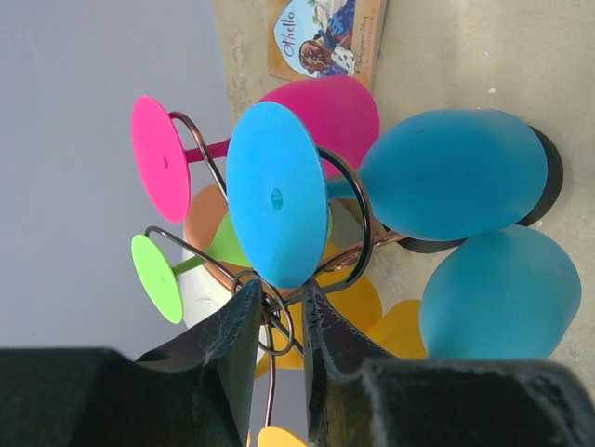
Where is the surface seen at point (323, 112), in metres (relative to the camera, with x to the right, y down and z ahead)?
(0.015, -0.078, 0.247)

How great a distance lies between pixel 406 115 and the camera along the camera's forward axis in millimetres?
453

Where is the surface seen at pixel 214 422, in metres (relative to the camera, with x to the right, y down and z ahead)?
(-0.017, 0.037, 0.068)

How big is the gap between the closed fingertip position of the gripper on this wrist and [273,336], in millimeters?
96

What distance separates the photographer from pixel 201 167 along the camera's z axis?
686 mm

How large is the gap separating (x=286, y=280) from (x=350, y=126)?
0.154m

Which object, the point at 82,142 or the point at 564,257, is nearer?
the point at 564,257

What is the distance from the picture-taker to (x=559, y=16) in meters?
0.323

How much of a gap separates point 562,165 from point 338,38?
0.305m

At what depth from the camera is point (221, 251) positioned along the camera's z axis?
12.37 inches

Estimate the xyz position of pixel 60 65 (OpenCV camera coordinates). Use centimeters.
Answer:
(-34.6, -23.0, 51.2)

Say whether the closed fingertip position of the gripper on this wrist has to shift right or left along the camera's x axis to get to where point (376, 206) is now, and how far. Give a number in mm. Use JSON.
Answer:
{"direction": "right", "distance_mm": 42}

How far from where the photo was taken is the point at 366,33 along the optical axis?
0.440m

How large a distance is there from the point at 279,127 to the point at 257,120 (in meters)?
0.014

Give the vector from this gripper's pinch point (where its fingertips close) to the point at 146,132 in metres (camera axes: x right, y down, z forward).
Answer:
(-0.086, -0.081, 0.068)

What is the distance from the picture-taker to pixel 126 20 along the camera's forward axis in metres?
0.561

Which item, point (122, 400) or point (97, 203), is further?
point (97, 203)

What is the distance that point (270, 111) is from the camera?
0.408ft

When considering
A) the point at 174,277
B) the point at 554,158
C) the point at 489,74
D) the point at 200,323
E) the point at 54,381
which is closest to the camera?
the point at 54,381

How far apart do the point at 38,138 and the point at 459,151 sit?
56.9 cm

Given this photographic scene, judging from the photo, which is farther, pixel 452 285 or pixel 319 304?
pixel 452 285

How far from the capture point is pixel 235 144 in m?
0.149

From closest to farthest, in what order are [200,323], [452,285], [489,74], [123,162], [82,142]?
[200,323], [452,285], [489,74], [82,142], [123,162]

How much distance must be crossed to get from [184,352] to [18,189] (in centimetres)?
56.9

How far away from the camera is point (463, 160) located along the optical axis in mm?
164

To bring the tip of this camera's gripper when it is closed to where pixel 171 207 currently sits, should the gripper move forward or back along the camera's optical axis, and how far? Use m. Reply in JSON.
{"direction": "forward", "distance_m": 0.073}

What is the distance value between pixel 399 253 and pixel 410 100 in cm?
21.3
